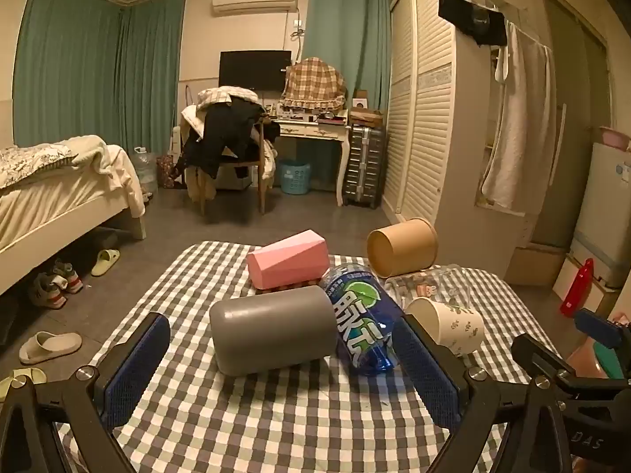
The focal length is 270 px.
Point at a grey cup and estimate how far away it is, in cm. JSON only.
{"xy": [273, 336], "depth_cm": 20.5}
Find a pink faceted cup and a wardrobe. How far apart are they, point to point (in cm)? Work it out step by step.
Pink faceted cup: pixel (287, 260), depth ≈ 33.4 cm
Wardrobe: pixel (423, 91), depth ≈ 142.6 cm
Offset across the image ≈ 137.4 cm
Depth offset = 142.6 − 33.4 = 109.2 cm
Total distance = √(offset across the image² + depth offset²) = √(137.4² + 109.2²) = 175.5 cm
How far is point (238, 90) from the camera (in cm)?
156.9
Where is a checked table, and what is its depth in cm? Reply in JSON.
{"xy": [272, 431], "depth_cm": 17.2}
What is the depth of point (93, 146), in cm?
102.5
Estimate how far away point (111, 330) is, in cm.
86.8
